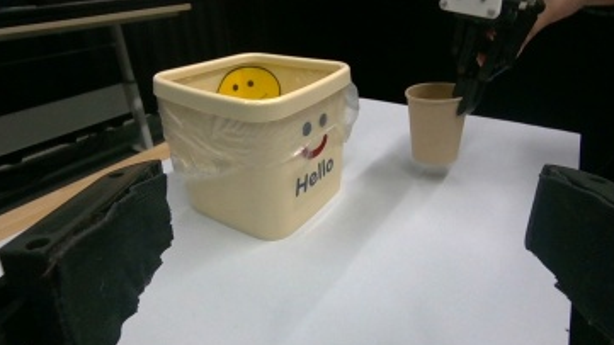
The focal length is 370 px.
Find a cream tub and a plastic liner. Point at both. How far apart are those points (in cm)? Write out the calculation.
Cream tub: at (261, 153), depth ≈ 32.3 cm
Plastic liner: at (210, 140), depth ≈ 33.9 cm
Offset across the image ≈ 5.1 cm
Depth offset = 33.9 − 32.3 = 1.6 cm
Total distance = √(offset across the image² + depth offset²) = √(5.1² + 1.6²) = 5.3 cm
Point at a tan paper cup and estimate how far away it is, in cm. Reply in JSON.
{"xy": [436, 124], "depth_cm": 40.9}
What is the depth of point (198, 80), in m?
0.41
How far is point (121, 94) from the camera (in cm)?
175.9
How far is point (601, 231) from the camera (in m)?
0.07
